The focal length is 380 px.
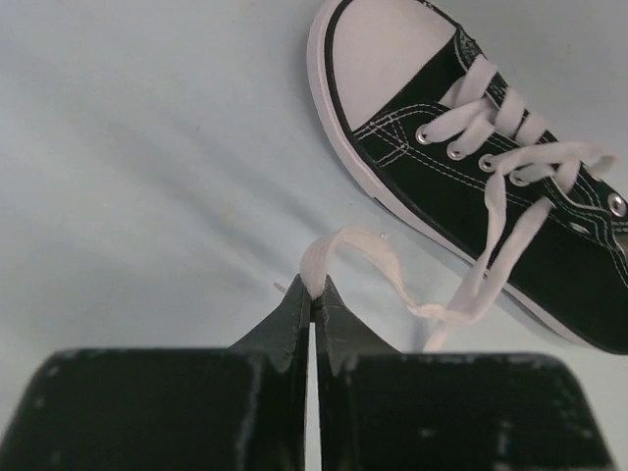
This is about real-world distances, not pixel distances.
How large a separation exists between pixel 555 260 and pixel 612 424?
0.14 m

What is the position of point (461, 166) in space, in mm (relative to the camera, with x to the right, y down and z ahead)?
(71, -35, 187)

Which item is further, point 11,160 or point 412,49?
point 11,160

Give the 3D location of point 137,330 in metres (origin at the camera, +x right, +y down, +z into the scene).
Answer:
(-0.102, 0.052, 0.217)

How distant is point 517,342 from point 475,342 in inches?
1.09

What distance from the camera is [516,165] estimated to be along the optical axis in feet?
0.55

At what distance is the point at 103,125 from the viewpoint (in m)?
0.21

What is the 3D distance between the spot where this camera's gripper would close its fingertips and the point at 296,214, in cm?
7.7

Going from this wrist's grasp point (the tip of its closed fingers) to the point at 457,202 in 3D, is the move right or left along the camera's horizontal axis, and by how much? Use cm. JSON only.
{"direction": "right", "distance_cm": 7.3}

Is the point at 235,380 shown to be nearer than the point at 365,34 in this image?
Yes

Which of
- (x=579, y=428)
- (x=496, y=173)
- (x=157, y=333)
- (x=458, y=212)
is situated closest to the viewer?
(x=579, y=428)

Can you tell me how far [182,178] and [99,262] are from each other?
6.6cm

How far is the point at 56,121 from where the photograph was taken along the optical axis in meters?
0.20

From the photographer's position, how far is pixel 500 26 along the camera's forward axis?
0.726 ft

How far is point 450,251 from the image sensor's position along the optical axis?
0.23 meters

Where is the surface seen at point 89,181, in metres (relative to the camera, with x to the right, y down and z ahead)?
(-0.125, -0.032, 0.208)

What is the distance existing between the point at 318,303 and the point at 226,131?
13.7cm

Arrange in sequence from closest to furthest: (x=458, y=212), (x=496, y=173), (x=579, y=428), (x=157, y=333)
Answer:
1. (x=579, y=428)
2. (x=496, y=173)
3. (x=458, y=212)
4. (x=157, y=333)

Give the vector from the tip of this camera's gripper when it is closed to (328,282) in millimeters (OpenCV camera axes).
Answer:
(6, -2, -13)

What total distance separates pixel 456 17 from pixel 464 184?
0.10m

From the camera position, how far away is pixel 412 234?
0.23 m

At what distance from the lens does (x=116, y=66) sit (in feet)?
0.67

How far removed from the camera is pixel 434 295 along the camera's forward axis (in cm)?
23.0

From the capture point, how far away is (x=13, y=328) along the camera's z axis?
211 mm

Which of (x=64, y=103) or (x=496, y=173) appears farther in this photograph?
(x=64, y=103)

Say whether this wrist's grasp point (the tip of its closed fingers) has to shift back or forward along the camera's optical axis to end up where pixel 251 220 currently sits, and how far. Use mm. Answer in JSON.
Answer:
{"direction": "forward", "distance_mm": 68}

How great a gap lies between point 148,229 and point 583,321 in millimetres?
243
